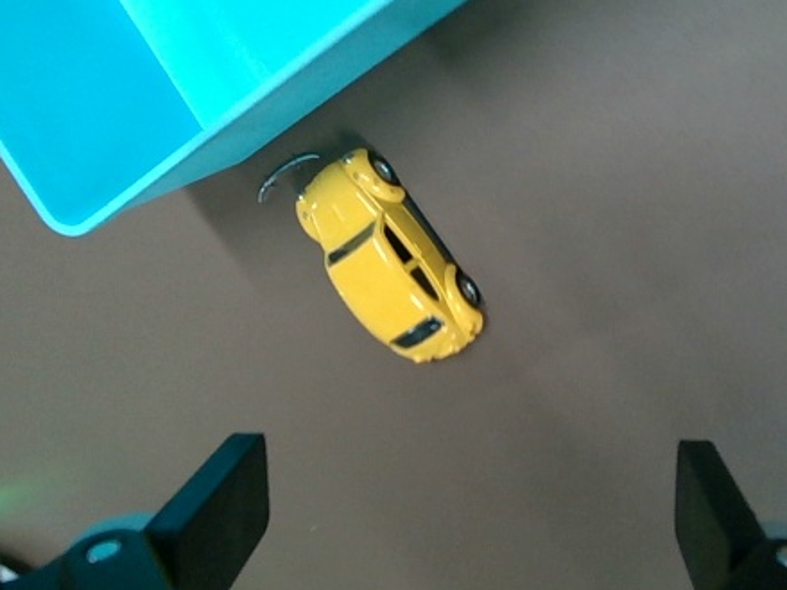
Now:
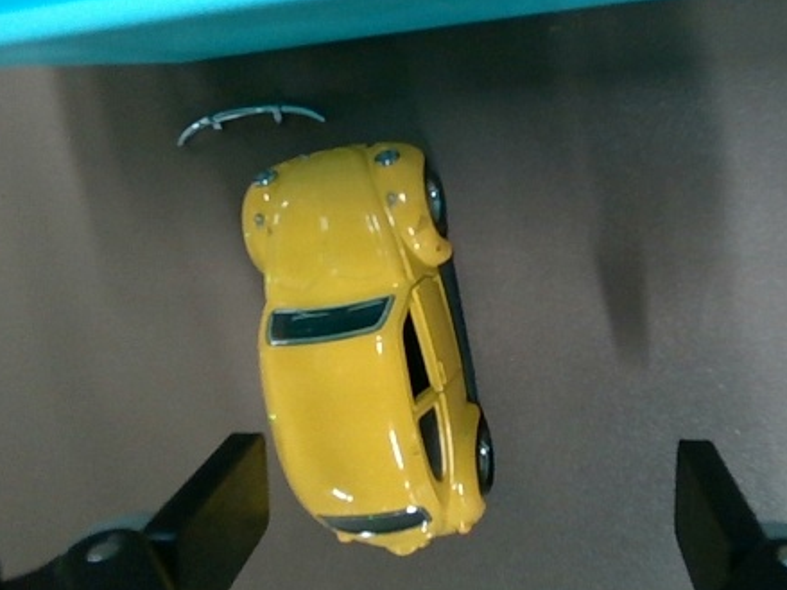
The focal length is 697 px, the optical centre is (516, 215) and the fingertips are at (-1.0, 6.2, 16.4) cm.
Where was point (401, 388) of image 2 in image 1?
[394, 259]
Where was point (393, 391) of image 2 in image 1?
[390, 263]
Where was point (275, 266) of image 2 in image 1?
[320, 233]
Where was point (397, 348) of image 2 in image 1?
[385, 242]
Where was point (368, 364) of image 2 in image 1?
[374, 255]
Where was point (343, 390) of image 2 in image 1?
[368, 271]
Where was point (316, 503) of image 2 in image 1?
[384, 335]
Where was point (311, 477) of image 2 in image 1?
[375, 321]
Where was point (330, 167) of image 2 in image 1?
[326, 176]
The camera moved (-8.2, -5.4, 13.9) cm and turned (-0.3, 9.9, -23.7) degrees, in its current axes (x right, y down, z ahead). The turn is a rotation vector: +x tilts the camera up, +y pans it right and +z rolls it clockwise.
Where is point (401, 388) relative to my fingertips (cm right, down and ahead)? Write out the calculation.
Same point in image 1: (394, 259)
Lens distortion: small
Without the rotation = (394, 259) rotated by (0.3, -9.9, 23.7) degrees = (261, 177)
Disparity in y = 177 - 388 = -211 px
Pixels from centre = 177 - 215 = -38 px
Depth = (focal length * move down - pixels from centre * move ahead) / disparity = (697 * (-5.4) - (-38) * 13.9) / (-211) = (-3763.8 - (-528.2)) / (-211) = -3235.6 / (-211) = 15.3 cm
Right of the camera = (x - centre x) * depth / focal length = (401 - 516) * 15.3 / 697 = -2.5 cm
Down from the camera = (y - centre y) * depth / focal length = (388 - 215) * 15.3 / 697 = 3.8 cm
From the fingertips = (right, down, depth) - fingertips = (-2.5, 3.8, 15.3) - (-1.0, 6.2, 16.4) = (-1.5, -2.4, -1.1) cm
If I closed now, would that point be between the fingertips? no
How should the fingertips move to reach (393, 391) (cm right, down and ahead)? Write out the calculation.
Same point in image 1: (390, 263)
Lens distortion: small
Without the rotation = (390, 263) rotated by (0.3, -9.9, 23.7) degrees = (255, 179)
Disparity in y = 179 - 391 = -212 px
Pixels from centre = 179 - 215 = -36 px
Depth = (focal length * move down - pixels from centre * move ahead) / disparity = (697 * (-5.4) - (-36) * 13.9) / (-212) = (-3763.8 - (-500.4)) / (-212) = -3263.4 / (-212) = 15.4 cm
Right of the camera = (x - centre x) * depth / focal length = (393 - 516) * 15.4 / 697 = -2.7 cm
Down from the camera = (y - centre y) * depth / focal length = (391 - 215) * 15.4 / 697 = 3.9 cm
From the fingertips = (right, down, depth) - fingertips = (-2.7, 3.9, 15.4) - (-1.0, 6.2, 16.4) = (-1.7, -2.3, -1.0) cm
If I closed now, would that point be between the fingertips? no
